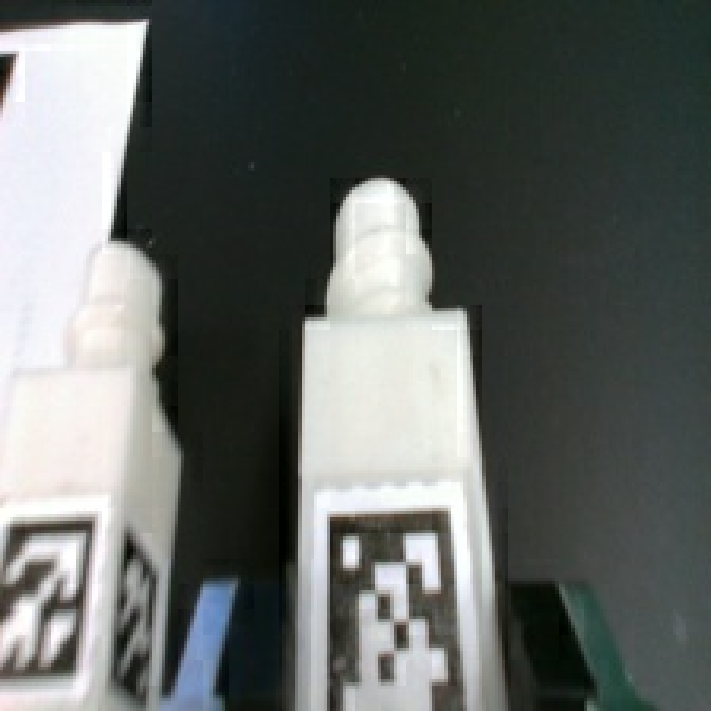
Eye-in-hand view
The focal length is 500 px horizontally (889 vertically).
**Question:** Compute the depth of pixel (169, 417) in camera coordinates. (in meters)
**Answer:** 0.144 m

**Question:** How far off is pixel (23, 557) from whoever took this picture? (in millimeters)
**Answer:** 99 mm

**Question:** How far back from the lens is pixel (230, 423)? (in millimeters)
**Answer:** 143 mm

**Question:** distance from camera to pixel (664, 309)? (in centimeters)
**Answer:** 15.1 cm

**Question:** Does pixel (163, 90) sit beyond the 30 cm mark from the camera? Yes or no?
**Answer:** no

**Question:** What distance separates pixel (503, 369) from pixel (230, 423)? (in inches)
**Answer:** 3.1 in

